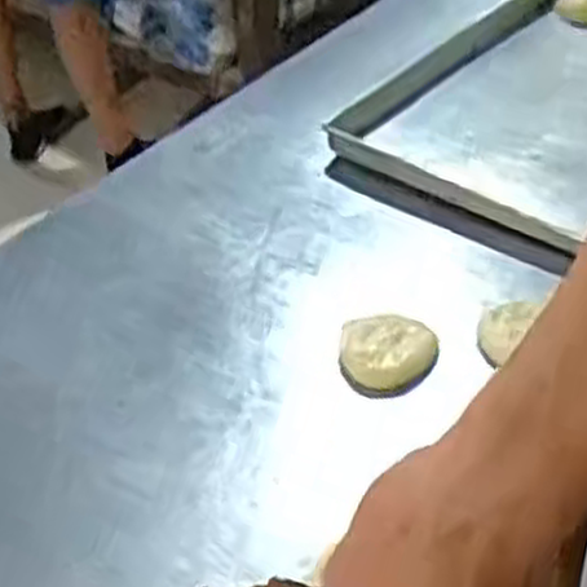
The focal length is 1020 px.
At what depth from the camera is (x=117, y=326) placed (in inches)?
33.34

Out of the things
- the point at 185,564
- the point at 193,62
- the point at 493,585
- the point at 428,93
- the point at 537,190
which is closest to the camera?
the point at 493,585

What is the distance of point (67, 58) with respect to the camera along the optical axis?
2.530 metres

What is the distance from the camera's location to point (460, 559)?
0.322 meters

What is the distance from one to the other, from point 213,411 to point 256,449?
0.053 m

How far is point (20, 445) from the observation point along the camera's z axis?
2.454ft

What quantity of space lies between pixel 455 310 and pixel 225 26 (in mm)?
1723

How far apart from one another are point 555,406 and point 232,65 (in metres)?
2.193

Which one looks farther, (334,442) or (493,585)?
(334,442)

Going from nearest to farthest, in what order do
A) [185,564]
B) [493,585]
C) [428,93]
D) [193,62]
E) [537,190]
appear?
1. [493,585]
2. [185,564]
3. [537,190]
4. [428,93]
5. [193,62]

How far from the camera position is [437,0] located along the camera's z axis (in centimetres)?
123.6

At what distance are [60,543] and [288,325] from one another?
0.243 meters

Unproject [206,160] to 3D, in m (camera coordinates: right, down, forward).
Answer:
(-0.085, -0.130, 1.019)

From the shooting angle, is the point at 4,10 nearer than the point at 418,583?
No

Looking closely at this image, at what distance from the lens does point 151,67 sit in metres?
2.555

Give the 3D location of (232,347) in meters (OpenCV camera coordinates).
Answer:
(-0.048, 0.042, 0.809)

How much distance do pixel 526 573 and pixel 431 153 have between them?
68.2cm

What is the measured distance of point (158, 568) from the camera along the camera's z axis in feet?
2.169

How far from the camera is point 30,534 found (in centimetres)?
68.9

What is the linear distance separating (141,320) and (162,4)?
180.5 cm

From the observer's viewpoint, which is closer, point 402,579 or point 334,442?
point 402,579

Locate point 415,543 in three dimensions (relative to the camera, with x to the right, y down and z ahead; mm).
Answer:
(40, 82, 334)

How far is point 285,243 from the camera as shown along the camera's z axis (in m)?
0.896
